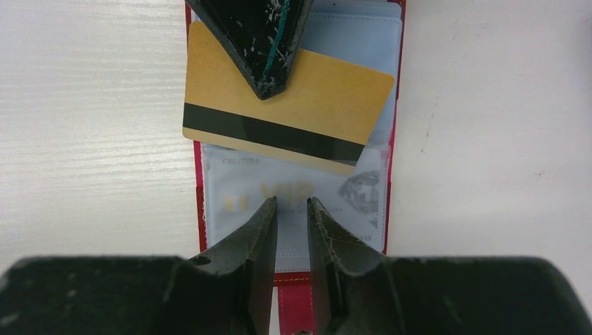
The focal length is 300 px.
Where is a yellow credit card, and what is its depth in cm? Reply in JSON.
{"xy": [307, 127], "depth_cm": 13.6}
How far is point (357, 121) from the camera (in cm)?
13.5
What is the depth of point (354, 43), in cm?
14.1
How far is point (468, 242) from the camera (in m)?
0.181
